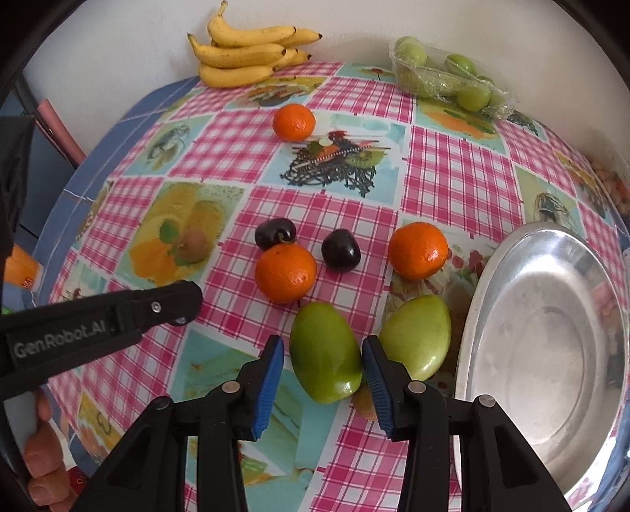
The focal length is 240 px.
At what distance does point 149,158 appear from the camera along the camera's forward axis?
0.243m

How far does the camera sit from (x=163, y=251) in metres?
0.181

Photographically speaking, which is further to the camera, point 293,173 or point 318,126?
point 318,126

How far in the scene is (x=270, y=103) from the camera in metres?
0.246

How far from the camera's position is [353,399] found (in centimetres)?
12.2

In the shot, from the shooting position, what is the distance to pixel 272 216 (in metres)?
0.181

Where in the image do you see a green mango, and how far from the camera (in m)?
(326,351), 0.110 m

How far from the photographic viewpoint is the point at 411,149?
196mm

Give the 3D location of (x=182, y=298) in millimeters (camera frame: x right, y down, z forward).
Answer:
(-73, 11, 113)

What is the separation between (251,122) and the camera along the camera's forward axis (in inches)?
9.23

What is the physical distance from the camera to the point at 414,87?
217mm

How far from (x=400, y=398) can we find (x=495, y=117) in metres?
0.357

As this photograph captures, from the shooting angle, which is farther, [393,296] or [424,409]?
[393,296]

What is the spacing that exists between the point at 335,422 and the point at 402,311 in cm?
7.7

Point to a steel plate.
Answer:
(543,355)

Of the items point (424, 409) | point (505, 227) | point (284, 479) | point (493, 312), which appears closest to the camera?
point (424, 409)

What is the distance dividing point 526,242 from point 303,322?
0.529ft

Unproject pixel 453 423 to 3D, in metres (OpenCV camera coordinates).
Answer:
(0.046, 0.050, 0.063)
